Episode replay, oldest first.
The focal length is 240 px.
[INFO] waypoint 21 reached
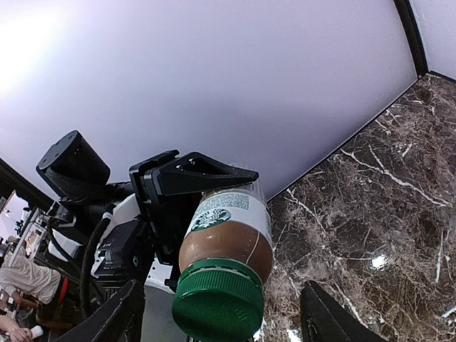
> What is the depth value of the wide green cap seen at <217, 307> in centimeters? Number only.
8.9
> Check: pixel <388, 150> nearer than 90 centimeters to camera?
Yep.
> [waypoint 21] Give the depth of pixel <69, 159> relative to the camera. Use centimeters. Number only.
20.2
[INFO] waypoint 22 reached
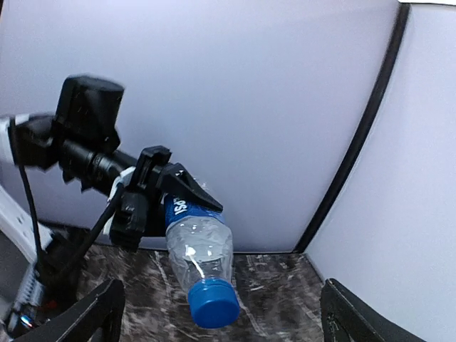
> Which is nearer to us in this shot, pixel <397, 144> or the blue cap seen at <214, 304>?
blue cap seen at <214, 304>
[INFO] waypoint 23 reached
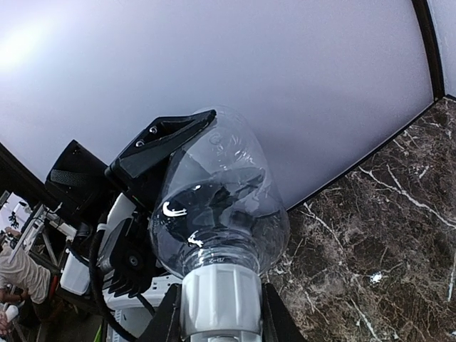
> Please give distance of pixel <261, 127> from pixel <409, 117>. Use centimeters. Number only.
44.4
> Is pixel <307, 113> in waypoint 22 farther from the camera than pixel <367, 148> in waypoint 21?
Yep.
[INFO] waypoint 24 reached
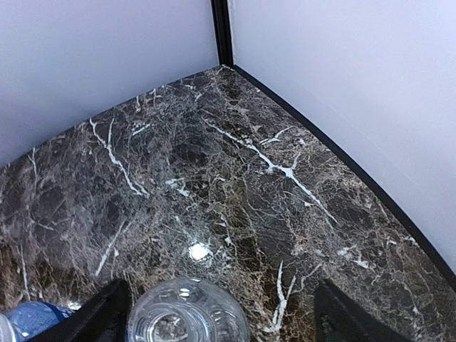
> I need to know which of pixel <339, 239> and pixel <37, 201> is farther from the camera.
pixel <37, 201>
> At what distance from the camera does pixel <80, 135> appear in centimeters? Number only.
45.4
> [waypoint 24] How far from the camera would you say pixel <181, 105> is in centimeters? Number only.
46.7
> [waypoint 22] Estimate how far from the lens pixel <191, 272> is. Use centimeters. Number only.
15.6
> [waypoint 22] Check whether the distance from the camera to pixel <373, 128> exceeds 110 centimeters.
Nope.
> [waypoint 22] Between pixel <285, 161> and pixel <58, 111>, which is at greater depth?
pixel <285, 161>
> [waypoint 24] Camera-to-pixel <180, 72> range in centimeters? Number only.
57.9
